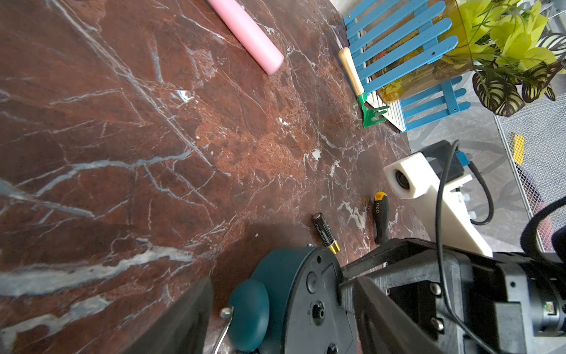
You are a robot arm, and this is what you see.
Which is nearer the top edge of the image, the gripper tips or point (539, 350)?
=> The gripper tips.
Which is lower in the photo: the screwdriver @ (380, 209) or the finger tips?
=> The finger tips.
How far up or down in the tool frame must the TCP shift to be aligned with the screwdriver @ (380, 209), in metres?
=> Down: 0.116 metres.
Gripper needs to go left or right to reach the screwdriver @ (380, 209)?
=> Right.
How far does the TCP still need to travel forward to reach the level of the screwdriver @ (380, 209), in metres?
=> 0.221 metres.
